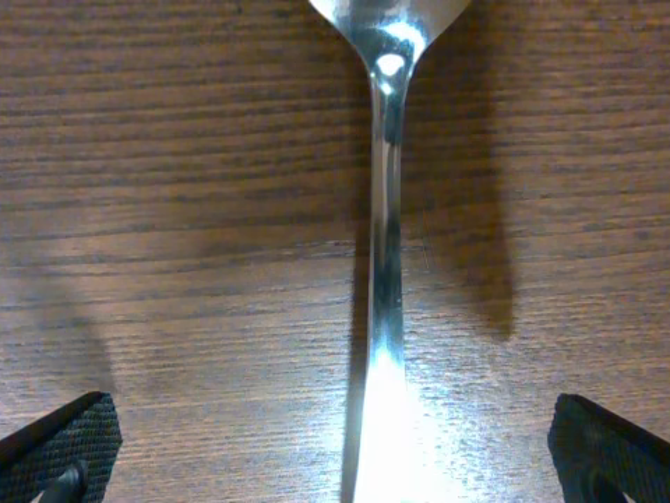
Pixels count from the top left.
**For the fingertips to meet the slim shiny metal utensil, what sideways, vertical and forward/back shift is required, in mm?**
Right 12 millimeters, then up 74 millimeters, then forward 22 millimeters

